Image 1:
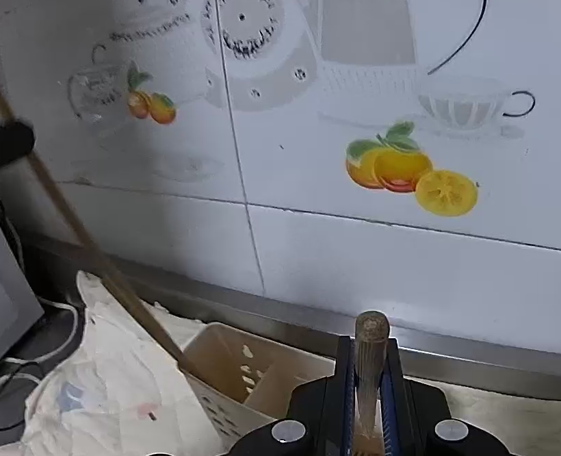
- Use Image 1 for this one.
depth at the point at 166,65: 345 mm
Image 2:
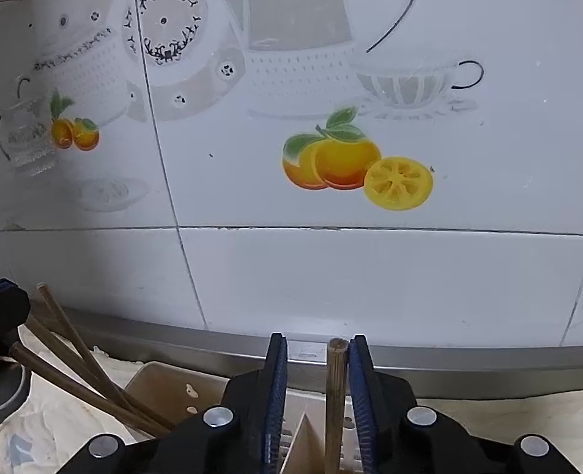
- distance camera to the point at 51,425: 360 mm
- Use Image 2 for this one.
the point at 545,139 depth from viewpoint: 197 mm
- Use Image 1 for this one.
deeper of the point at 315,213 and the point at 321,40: the point at 315,213
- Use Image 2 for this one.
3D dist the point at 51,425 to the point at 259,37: 479 mm
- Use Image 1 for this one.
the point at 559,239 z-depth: 257 mm
